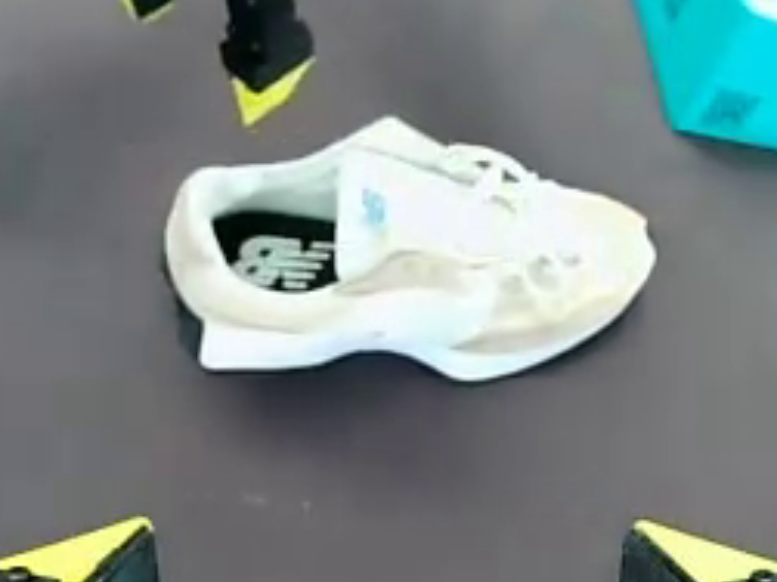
Along the camera's viewing axis, the shoe at (407, 246) is 30.9 cm out.
The estimated width of the shoe at (407, 246) is 12.0 cm.
